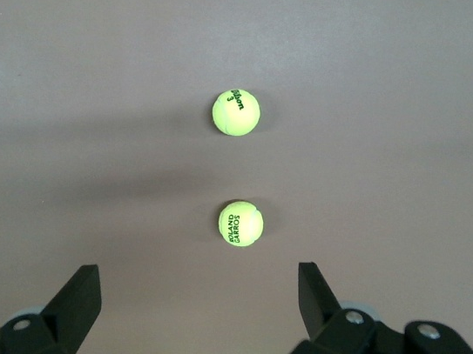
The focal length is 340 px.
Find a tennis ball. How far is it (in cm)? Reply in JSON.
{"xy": [235, 110], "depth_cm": 46.2}
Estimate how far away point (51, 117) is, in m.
0.516
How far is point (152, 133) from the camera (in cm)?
52.6
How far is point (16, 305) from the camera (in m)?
0.578
